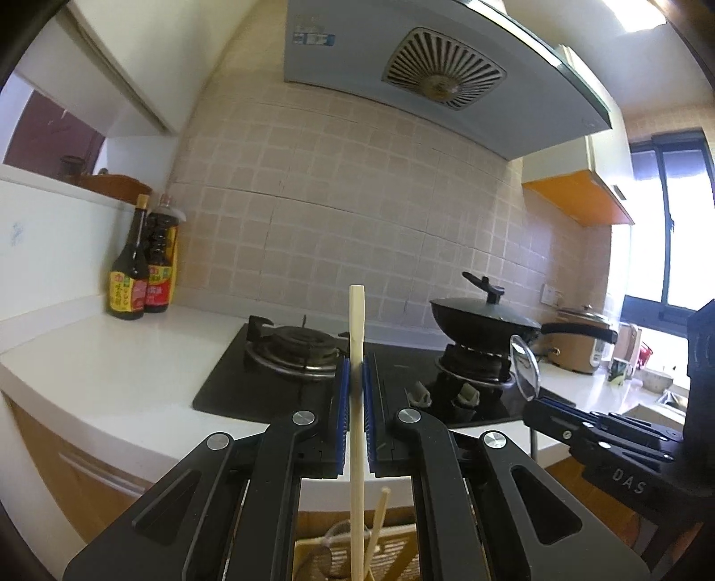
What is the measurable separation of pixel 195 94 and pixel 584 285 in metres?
1.77

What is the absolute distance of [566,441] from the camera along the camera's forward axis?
107mm

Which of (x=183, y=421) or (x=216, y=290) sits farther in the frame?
(x=216, y=290)

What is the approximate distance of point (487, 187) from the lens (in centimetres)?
86.8

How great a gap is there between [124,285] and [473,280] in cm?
73.8

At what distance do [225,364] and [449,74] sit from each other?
839mm

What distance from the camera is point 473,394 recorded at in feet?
1.30

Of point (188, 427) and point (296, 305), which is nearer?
point (188, 427)

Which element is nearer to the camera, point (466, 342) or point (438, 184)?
point (466, 342)

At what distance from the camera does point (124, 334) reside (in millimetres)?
365

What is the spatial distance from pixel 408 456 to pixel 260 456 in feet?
0.13

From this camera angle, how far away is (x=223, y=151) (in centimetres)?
65.5

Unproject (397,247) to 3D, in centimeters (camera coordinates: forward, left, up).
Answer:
(81.7, -12.1, 14.7)

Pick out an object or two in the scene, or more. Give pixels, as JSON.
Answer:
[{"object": "upright chopstick", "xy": [356, 340]}]

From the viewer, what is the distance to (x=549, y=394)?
499 millimetres

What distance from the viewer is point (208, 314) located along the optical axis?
663 mm

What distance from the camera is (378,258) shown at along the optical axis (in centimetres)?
80.8

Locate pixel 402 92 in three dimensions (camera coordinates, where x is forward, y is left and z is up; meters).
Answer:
(0.692, -0.144, 0.649)
